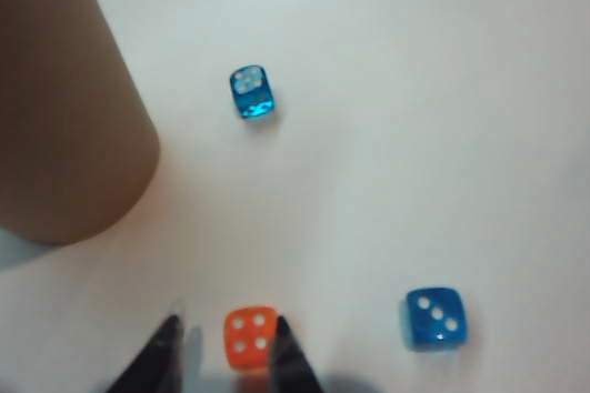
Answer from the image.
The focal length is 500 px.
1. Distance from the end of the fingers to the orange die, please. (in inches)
0.8 inches, roughly.
